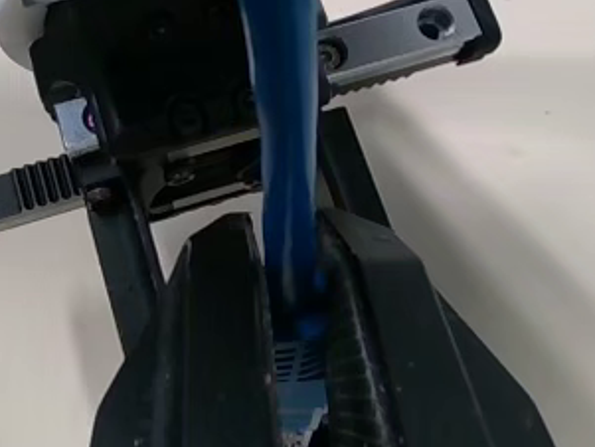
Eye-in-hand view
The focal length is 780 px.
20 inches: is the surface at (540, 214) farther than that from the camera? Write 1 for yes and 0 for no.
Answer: 0
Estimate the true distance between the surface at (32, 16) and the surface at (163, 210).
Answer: 1.6 inches.
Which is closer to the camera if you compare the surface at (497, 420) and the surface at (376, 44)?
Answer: The surface at (497, 420).
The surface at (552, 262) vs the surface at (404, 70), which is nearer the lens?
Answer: The surface at (404, 70).
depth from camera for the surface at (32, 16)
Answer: 4.9 inches.
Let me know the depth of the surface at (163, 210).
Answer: 5.6 inches.
